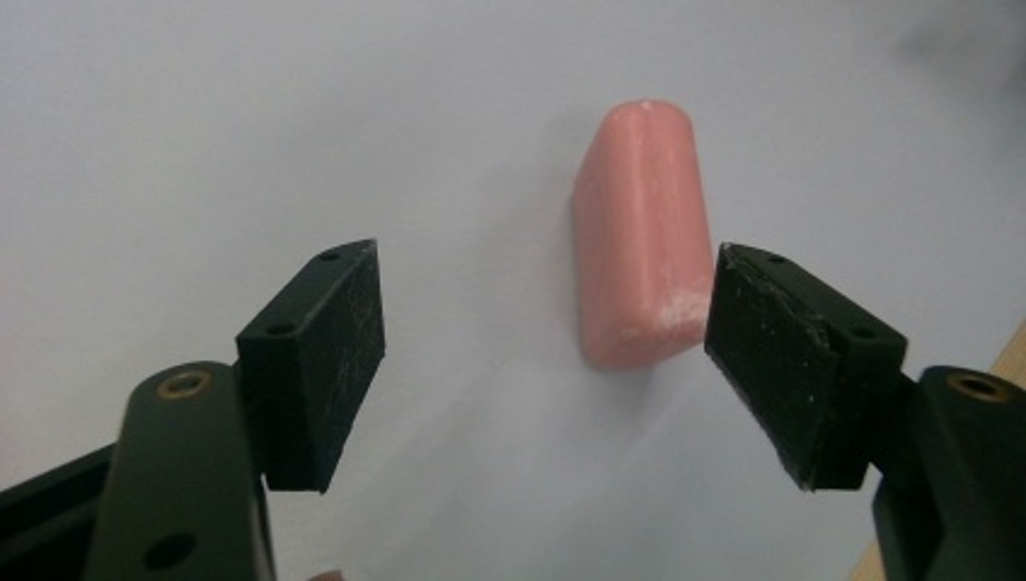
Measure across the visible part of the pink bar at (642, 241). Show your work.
Actual size: about 8.0 cm
Opposite edges: (633, 103), (650, 364)
Apparent size = sqrt((650 - 633)^2 + (364 - 103)^2) = 262 px
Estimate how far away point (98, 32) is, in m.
0.209
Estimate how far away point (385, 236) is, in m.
0.193
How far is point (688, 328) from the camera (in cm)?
14.0
